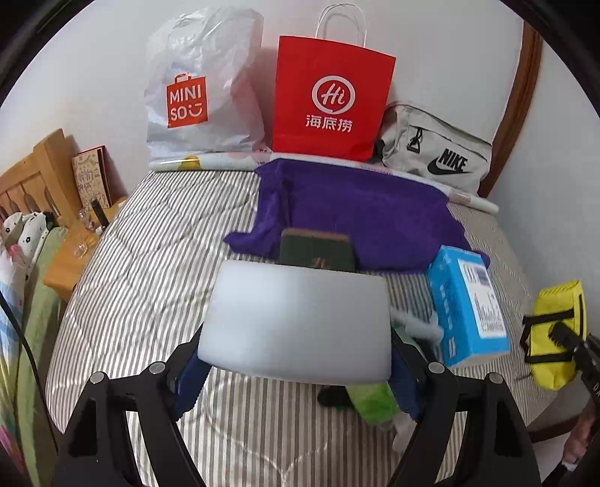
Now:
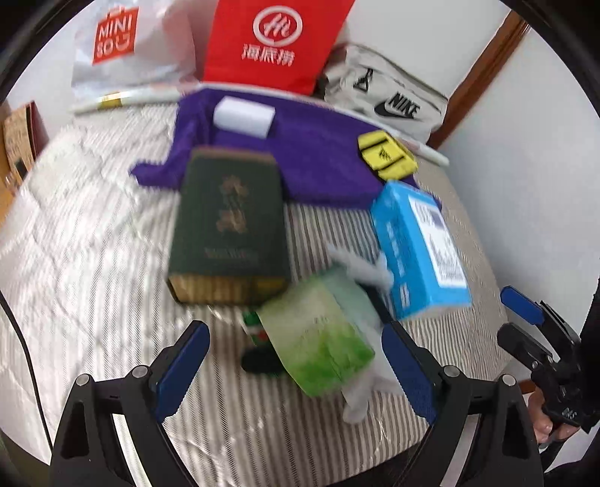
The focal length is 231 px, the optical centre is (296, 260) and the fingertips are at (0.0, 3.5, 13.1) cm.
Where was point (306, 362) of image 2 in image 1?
[369, 398]
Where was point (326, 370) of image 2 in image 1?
[384, 404]
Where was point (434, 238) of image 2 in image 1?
[478, 295]
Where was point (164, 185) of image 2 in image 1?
[256, 254]
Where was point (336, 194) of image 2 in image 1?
[399, 261]
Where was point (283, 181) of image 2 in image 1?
[354, 251]
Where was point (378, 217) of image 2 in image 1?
[434, 279]
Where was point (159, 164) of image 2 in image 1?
[247, 232]
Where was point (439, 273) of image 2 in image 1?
[481, 326]
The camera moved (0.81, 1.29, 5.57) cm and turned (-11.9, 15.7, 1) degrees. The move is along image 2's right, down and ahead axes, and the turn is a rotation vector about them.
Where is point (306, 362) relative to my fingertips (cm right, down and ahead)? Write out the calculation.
Same point in image 1: (369, 398)
Lens distortion: too large to triangulate
Depth by eye: about 14.4 cm
Right of the camera: about 0.7 cm
Down from the camera: about 6.9 cm
Offset = (right, down, depth) - fingertips = (0.7, 6.9, 14.4) - (0.0, 3.5, 13.1) = (0.7, 3.4, 1.3) cm
Would closing now pinch that exact spot? no
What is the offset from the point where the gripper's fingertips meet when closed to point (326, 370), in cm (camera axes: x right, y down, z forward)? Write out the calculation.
Same point in image 1: (384, 404)
Lens distortion: too large to triangulate
Depth by eye: about 13.8 cm
Right of the camera: about 2.0 cm
Down from the camera: about 7.2 cm
Offset = (right, down, depth) - fingertips = (2.0, 7.2, 13.8) - (0.0, 3.5, 13.1) = (2.0, 3.7, 0.7) cm
Would closing now pinch that exact spot? no
